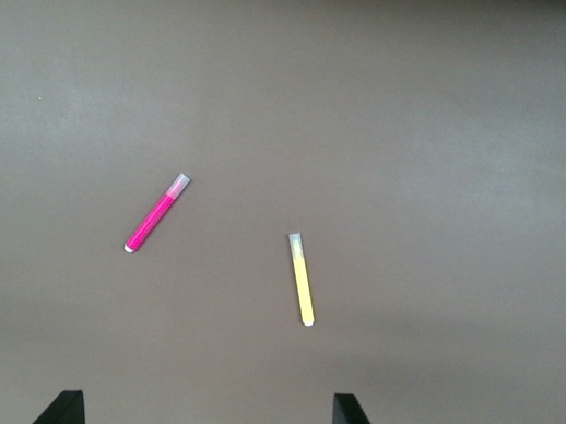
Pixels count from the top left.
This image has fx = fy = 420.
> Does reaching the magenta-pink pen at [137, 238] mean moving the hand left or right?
left
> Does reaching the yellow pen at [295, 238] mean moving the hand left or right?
right
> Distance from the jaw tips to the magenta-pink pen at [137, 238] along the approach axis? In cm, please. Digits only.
43
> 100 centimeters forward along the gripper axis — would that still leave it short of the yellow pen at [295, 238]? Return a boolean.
False
